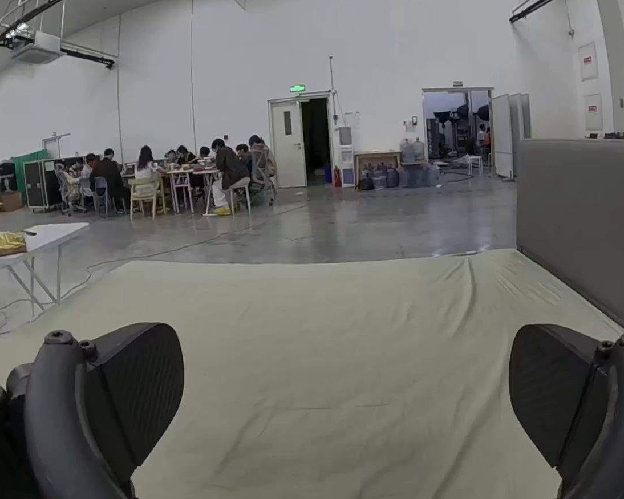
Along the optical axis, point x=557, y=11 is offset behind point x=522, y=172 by 3.517 m.
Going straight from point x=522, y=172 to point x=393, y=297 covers 0.760 m.
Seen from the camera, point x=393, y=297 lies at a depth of 1.089 m.
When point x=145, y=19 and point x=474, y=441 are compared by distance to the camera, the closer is point x=474, y=441.
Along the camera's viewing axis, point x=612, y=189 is 0.610 m out.
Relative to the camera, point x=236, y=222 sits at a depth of 4.595 m.
